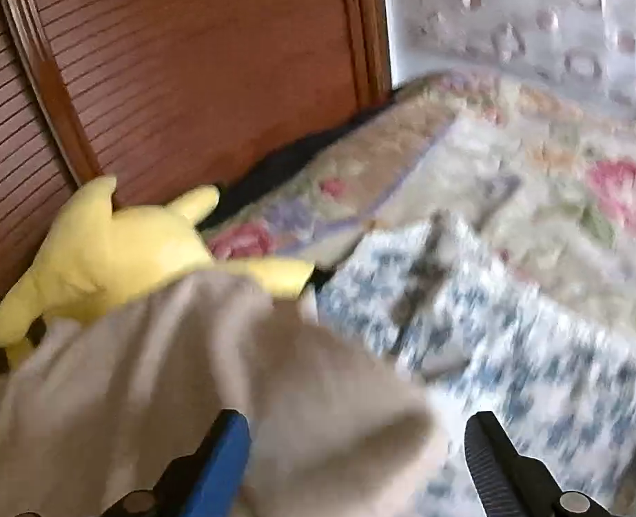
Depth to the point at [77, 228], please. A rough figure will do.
Looks like 43 centimeters.
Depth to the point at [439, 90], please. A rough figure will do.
Looks like 104 centimeters.
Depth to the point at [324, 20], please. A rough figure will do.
Looks like 83 centimeters.
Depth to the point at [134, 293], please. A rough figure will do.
Looks like 42 centimeters.
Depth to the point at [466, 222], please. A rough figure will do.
Looks like 70 centimeters.
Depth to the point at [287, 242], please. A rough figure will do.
Looks like 64 centimeters.
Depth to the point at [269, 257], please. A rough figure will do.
61 centimeters.
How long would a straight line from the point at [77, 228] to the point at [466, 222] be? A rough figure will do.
Looks like 57 centimeters.
